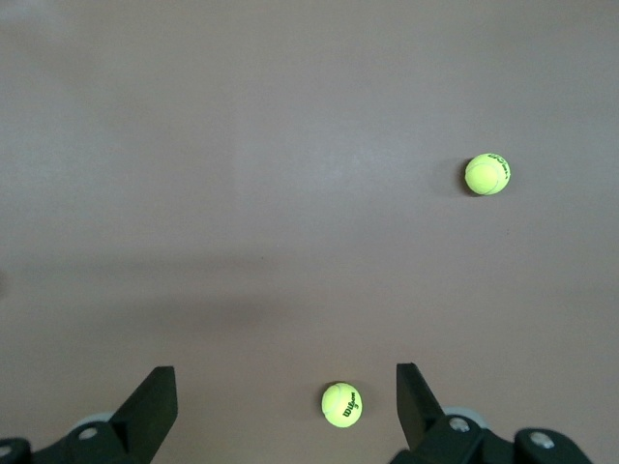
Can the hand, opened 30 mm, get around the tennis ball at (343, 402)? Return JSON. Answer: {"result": false}
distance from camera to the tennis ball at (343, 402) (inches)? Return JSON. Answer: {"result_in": 24}
